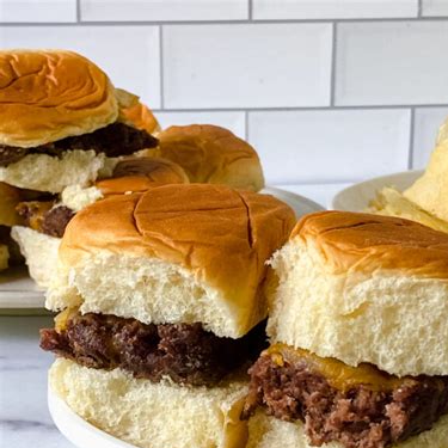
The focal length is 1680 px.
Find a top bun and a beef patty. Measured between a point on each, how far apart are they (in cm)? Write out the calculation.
Top bun: pixel (173, 256), depth ≈ 45.7 cm
Beef patty: pixel (353, 405), depth ≈ 43.8 cm
Difference across the image ≈ 6.2 cm
Depth difference = 45.7 - 43.8 = 1.9 cm
Total distance = √(difference across the image² + depth difference²) = √(6.2² + 1.9²) = 6.5 cm
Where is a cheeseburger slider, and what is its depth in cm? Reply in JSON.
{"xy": [382, 360], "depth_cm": 44.1}
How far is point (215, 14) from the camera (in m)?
1.00
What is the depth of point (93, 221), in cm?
47.8
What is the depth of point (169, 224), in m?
0.47
